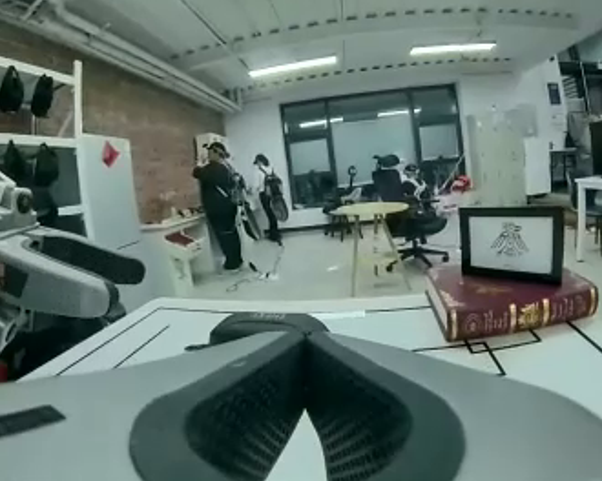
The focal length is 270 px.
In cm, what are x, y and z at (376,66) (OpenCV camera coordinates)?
(124.7, -284.5, 386.3)

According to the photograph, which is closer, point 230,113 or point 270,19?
point 270,19

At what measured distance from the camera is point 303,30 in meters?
2.724

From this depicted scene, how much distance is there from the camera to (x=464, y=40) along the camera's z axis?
296.5 centimetres

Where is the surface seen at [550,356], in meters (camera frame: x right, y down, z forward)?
(0.283, 0.146, 0.246)

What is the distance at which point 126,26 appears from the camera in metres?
2.135

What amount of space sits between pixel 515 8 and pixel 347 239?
3893 mm

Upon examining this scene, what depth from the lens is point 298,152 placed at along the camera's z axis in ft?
14.210

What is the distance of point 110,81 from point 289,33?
214.1cm

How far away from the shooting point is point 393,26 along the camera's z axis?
2.539 m

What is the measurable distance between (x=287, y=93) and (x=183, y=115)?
1734 millimetres

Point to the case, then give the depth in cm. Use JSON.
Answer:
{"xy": [265, 321], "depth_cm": 35.6}

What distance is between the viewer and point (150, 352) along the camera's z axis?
1.293 feet

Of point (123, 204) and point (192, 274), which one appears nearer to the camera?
point (123, 204)

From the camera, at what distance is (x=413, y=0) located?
220.6cm

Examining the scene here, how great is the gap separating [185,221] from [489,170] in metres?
4.722

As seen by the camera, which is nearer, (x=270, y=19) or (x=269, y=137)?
(x=270, y=19)

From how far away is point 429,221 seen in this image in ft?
8.035
